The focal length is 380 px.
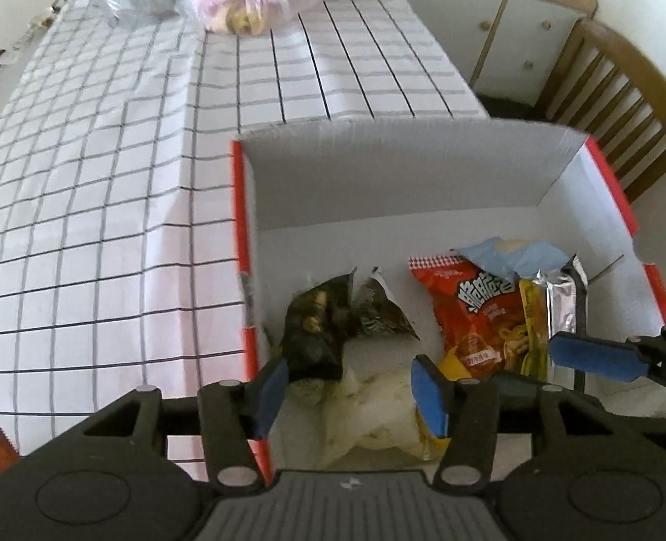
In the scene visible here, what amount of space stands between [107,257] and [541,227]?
0.40 metres

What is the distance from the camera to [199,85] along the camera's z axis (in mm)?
382

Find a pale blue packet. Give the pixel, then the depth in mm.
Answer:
(511,253), 249 mm

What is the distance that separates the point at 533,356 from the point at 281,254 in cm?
20.4

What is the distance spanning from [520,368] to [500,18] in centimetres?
80.6

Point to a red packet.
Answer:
(476, 311)

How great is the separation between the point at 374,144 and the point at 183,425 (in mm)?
208

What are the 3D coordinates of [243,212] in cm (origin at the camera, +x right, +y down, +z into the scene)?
(-4.8, -3.1, 19.8)

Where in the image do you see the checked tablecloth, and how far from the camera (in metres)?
[100, 190], 0.320 metres

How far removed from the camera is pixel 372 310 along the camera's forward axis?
24.8 cm

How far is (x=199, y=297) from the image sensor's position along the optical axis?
0.925ft

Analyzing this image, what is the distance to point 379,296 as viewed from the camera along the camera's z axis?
0.25 meters

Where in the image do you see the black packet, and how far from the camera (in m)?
(316, 324), 0.225 m

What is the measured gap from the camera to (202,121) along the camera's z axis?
362 mm

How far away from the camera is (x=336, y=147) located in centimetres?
23.8

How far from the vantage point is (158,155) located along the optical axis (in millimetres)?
339

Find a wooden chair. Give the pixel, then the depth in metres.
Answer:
[623,103], 0.643 metres

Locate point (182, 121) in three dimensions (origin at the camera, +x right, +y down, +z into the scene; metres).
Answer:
(-0.157, -0.154, 0.351)

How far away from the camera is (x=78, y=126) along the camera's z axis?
358 millimetres

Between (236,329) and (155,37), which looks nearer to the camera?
(236,329)

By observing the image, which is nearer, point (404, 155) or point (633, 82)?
point (404, 155)

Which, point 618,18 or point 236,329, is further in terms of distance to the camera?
point 618,18
